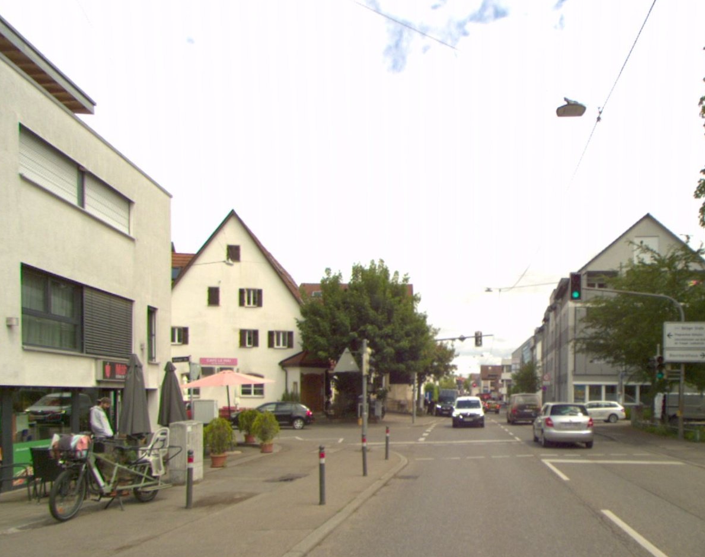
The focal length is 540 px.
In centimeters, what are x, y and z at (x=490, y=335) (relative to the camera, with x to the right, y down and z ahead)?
(894, 342, 3358)

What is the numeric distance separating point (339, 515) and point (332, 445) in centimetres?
1184

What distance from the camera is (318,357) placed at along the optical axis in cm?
3158

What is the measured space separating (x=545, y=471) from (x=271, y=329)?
2582cm

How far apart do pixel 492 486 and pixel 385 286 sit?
24.4m

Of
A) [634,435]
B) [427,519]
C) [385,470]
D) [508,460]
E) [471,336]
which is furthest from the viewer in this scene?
[471,336]

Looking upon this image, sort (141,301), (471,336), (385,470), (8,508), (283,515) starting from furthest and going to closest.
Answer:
(471,336) > (141,301) > (385,470) > (8,508) > (283,515)

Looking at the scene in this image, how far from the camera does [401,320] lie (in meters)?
31.5

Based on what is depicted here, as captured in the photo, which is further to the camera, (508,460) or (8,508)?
(508,460)

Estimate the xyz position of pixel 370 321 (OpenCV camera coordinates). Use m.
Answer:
(1.26, 2.38, 30.67)

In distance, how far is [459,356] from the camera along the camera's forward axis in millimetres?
48003

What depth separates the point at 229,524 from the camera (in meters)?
7.47

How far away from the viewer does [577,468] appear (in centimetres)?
1130

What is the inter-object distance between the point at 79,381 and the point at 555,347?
4794 centimetres

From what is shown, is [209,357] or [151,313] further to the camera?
[209,357]

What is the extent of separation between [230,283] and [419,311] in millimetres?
11615

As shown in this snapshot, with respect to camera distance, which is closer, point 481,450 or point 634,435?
point 481,450

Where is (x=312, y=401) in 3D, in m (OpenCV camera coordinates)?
(-2.24, 7.59, 33.80)

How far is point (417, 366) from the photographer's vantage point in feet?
103

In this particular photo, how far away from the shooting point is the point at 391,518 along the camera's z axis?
23.9 feet

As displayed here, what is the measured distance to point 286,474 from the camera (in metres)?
12.1

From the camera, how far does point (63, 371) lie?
13.4 meters

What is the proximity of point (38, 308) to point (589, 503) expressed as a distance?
1212cm
